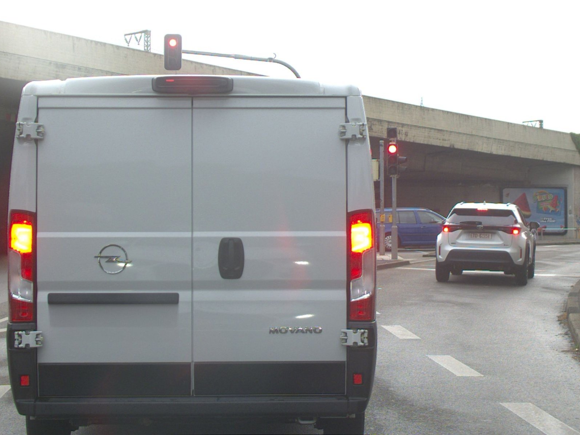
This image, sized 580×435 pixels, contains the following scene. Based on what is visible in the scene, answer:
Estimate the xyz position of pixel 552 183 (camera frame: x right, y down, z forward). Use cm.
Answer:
(1514, -192, 7208)

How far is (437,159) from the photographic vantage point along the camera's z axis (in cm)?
6345

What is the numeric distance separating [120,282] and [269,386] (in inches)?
38.4

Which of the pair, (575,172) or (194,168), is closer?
(194,168)

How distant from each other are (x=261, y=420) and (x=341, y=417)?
43 centimetres

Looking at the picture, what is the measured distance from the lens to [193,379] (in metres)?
6.66

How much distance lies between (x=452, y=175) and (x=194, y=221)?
6459 cm

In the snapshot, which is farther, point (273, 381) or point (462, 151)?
point (462, 151)

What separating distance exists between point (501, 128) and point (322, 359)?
2284 inches

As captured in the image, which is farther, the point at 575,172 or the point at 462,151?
the point at 575,172

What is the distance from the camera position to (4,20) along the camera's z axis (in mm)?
38168

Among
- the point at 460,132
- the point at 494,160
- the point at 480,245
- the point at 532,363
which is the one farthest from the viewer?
the point at 494,160

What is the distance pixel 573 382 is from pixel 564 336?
3.85 metres

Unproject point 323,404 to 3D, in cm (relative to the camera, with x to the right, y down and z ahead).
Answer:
(18, 99, 664)

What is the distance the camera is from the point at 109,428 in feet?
24.0

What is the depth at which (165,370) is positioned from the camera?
263 inches

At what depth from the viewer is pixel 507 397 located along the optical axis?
992cm

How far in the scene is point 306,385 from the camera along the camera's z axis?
6.68 meters

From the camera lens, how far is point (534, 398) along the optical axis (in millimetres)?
9939

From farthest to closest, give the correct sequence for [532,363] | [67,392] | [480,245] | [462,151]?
[462,151] → [480,245] → [532,363] → [67,392]

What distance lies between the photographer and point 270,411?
21.5 feet

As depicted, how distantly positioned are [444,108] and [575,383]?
48941 millimetres

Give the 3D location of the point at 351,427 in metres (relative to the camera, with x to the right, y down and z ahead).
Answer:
(0.33, 1.12, 6.66)
